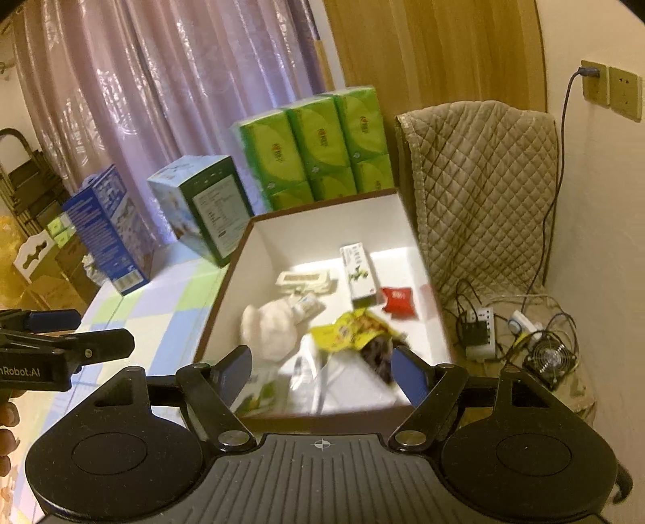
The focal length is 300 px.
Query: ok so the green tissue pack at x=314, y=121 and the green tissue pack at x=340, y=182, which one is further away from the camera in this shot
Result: The green tissue pack at x=340, y=182
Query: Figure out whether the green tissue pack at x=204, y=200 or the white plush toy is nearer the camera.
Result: The white plush toy
